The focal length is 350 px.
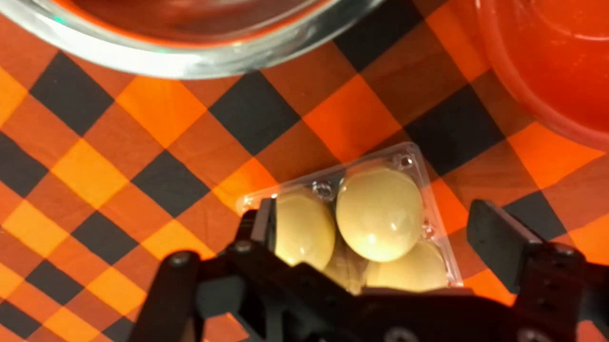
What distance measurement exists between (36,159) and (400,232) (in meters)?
0.243

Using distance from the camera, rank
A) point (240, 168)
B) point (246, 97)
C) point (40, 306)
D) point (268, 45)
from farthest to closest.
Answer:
point (40, 306) > point (240, 168) > point (246, 97) > point (268, 45)

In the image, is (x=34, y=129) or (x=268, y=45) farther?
(x=34, y=129)

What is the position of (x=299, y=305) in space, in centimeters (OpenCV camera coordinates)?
(-0.1, 3.3, 8.5)

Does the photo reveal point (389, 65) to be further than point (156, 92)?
No

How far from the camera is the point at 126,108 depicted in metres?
0.213

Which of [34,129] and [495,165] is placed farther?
[34,129]

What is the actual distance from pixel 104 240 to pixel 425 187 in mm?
237

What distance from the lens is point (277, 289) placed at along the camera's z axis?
0.091 metres

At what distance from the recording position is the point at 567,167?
19.7cm

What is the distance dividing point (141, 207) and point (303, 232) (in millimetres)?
136

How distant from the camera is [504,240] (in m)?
0.134

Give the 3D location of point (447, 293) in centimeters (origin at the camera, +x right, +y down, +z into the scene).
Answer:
(4.1, 3.5, 9.9)

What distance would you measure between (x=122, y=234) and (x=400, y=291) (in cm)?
23.3

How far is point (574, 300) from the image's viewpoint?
86mm

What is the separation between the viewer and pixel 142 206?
0.815ft

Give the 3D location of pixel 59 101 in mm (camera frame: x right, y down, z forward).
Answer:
(-152, -44, 216)

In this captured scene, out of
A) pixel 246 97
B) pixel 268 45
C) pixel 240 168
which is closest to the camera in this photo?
pixel 268 45

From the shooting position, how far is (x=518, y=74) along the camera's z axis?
0.421 ft

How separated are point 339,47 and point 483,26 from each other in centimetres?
7.5

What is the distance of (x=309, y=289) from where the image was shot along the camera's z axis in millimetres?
89

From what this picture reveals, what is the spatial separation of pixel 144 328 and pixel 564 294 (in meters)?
0.103

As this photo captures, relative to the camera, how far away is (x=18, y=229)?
27.2cm
